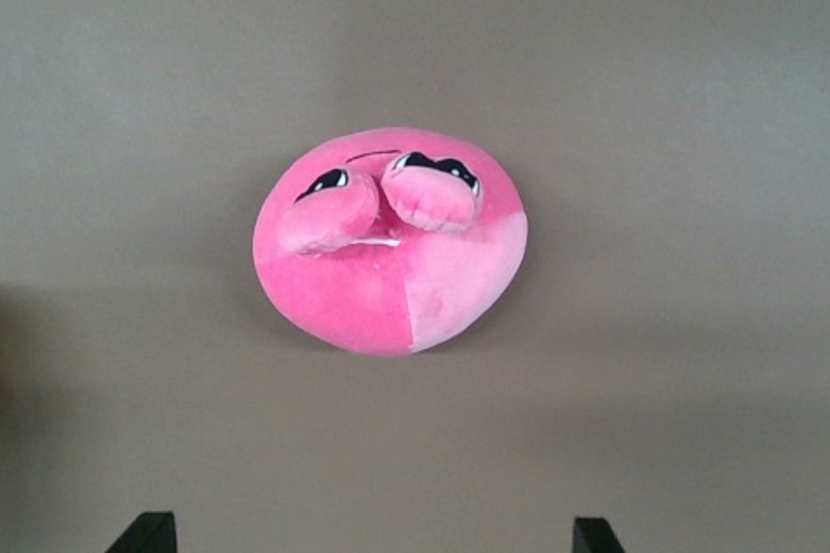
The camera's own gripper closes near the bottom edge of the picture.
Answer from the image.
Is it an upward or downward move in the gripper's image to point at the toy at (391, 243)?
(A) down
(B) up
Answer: (B) up
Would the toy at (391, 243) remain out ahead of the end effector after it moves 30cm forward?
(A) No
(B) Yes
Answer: (A) No
